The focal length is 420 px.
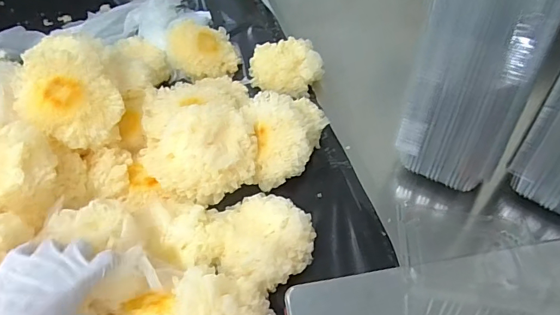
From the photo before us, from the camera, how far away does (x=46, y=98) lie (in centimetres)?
54.8

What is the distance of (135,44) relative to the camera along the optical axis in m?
0.79

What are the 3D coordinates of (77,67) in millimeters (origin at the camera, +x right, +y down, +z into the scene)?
(-274, -121, 574)

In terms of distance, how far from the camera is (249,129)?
58.0 centimetres

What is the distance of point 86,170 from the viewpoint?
0.56 m

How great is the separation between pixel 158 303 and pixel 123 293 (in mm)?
36

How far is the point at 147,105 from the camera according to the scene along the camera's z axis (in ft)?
2.06

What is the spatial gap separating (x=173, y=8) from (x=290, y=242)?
0.57m

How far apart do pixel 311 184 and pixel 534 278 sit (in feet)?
0.97

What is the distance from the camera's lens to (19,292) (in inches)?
13.79

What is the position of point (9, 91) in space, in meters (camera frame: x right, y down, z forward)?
(-0.351, -0.085, 0.551)

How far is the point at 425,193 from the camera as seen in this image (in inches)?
23.99

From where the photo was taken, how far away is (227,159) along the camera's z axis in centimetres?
55.8

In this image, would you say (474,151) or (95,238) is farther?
(474,151)

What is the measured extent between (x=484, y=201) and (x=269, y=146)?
1.019ft

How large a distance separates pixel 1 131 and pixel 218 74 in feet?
1.17

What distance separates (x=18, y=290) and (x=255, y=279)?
23.2cm

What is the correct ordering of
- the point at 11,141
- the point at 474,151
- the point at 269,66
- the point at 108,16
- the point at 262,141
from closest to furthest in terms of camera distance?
the point at 11,141, the point at 474,151, the point at 262,141, the point at 269,66, the point at 108,16

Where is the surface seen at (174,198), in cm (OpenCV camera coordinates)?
(-14.1, 5.5, 56.7)

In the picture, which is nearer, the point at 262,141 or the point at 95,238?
the point at 95,238

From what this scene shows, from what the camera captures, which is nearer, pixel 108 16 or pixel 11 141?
pixel 11 141

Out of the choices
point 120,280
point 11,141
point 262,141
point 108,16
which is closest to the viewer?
point 120,280

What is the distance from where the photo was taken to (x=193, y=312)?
41.2 cm
